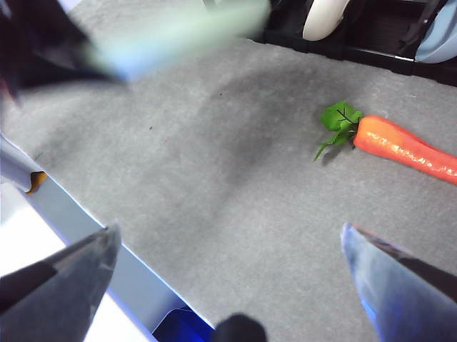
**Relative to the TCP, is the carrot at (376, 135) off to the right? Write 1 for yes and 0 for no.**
1

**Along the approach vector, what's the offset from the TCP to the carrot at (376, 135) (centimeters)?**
22.0

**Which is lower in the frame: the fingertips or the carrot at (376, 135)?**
the fingertips

